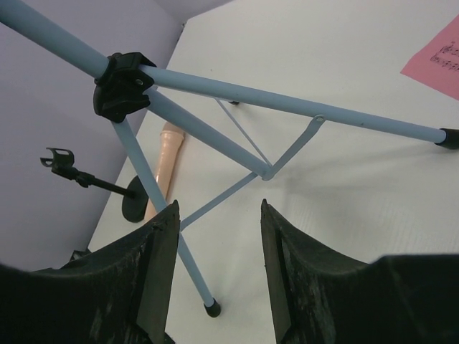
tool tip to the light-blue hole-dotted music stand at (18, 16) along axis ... 11.1 centimetres
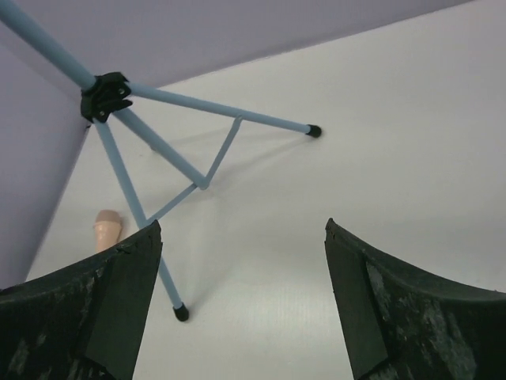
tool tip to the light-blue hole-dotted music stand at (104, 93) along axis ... 21.3 centimetres
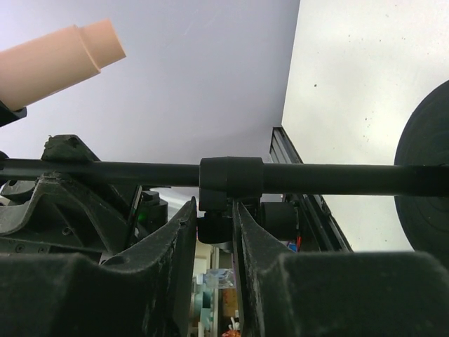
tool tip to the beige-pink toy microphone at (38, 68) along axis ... 7.4 centimetres
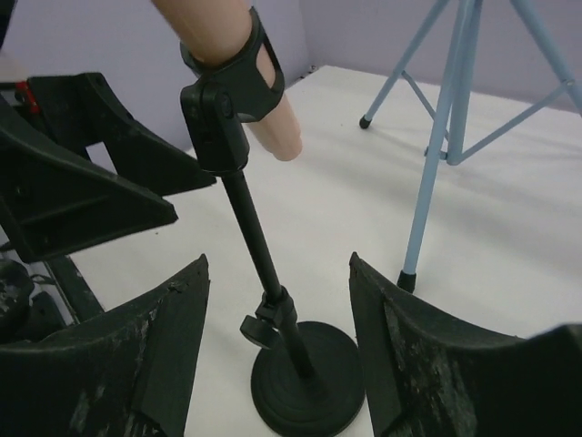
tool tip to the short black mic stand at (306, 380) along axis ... 2.2 centimetres
